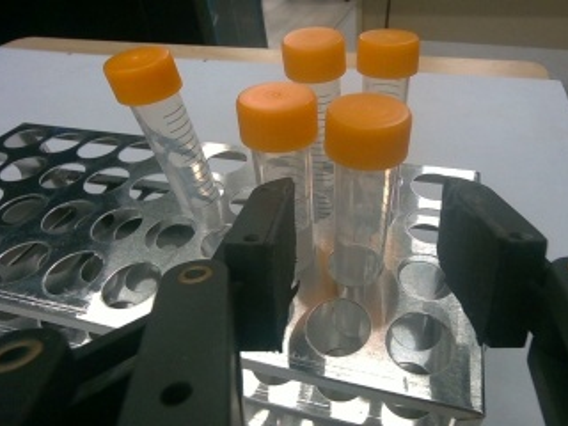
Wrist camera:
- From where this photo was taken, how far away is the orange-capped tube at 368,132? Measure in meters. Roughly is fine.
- Approximately 0.09 m.
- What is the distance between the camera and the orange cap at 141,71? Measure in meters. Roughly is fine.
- Approximately 0.11 m.
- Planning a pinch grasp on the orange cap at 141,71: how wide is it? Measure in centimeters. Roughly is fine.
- Approximately 2 cm.
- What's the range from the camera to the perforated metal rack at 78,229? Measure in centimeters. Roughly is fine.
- Approximately 15 cm.
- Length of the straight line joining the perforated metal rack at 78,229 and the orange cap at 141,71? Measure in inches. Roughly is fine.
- Approximately 3 in.
